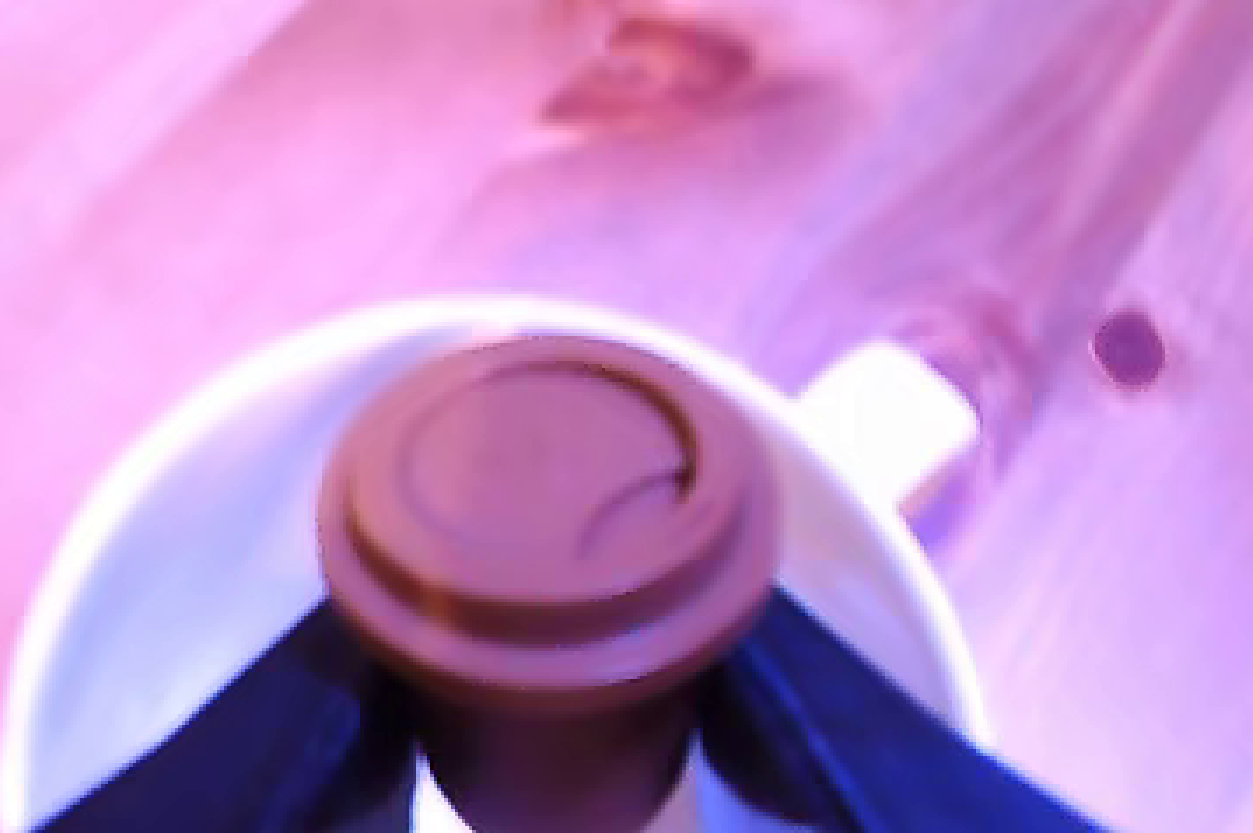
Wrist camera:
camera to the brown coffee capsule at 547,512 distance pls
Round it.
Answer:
Somewhere near 4 inches.
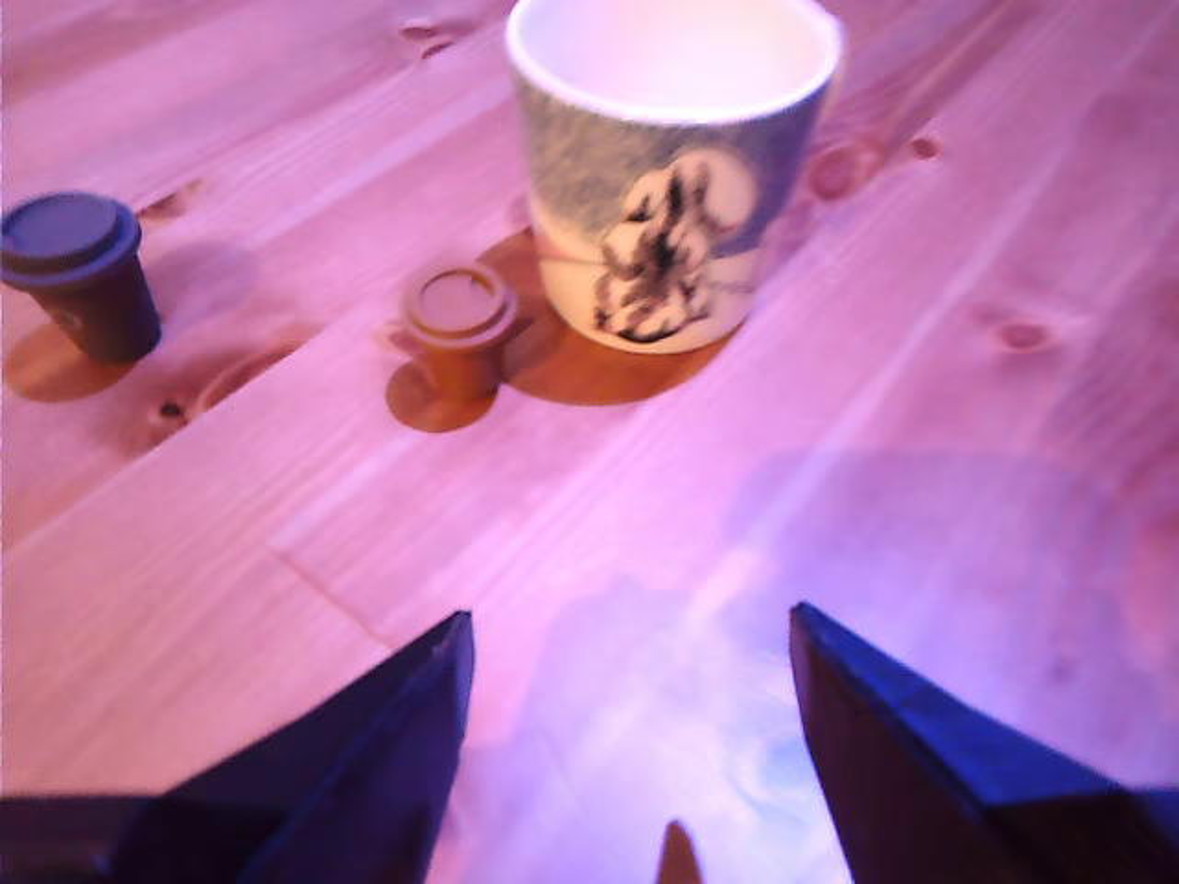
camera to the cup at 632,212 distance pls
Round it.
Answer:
Somewhere near 8 inches.
